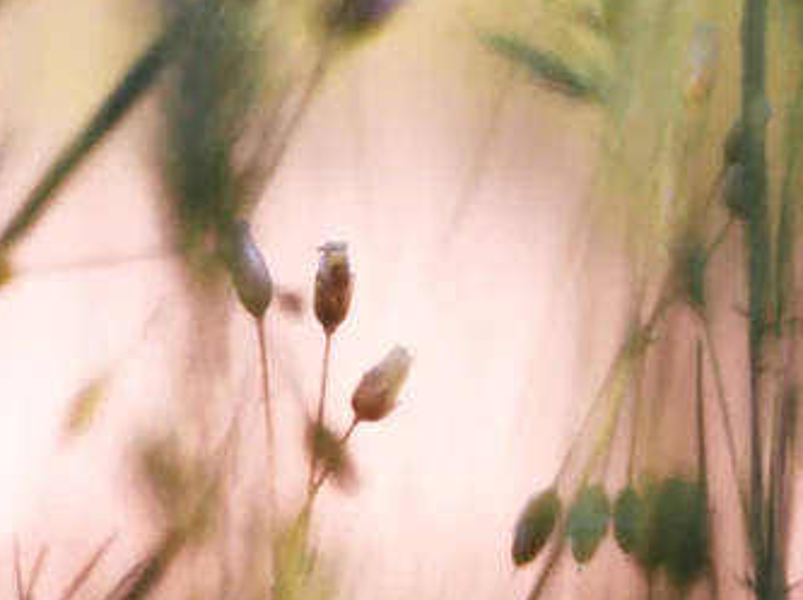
[request] Distance of pixel (420, 502) from the lens? I need it in inches. Round it. Leave out the unit.
[reply] 7
[request] Distance of the thin stem at (729, 432) from the lens? I need it in inches. Round it. Leave out the unit.
[reply] 7
[request] Distance of the seed pod at (683, 531) from the lens? I need it in inches. Round it. Leave out the unit.
[reply] 7
